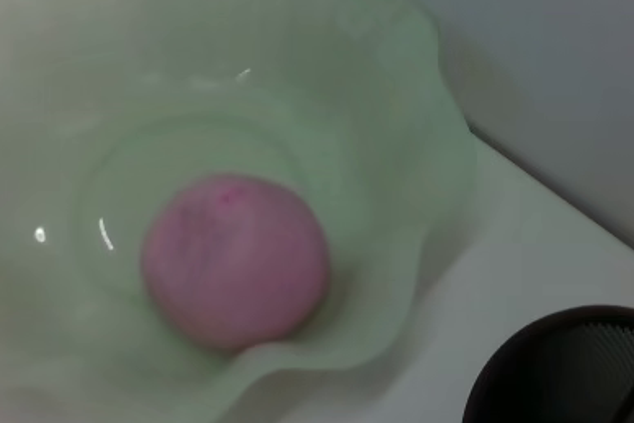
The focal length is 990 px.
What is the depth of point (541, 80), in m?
0.380
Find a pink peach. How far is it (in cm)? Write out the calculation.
Pixel: (234, 260)
Edge pixels: (162, 209), (311, 315)
Span in pixels = sqrt((311 - 162)^2 + (315 - 209)^2) = 183 px
Physical span: about 6.6 cm
Depth = focal length * physical span / span in pixels = 990 * 6.6 / 183 = 35.7 cm
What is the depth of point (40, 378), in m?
0.329
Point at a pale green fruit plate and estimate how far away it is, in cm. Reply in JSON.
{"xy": [13, 35], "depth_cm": 39.2}
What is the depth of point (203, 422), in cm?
31.9
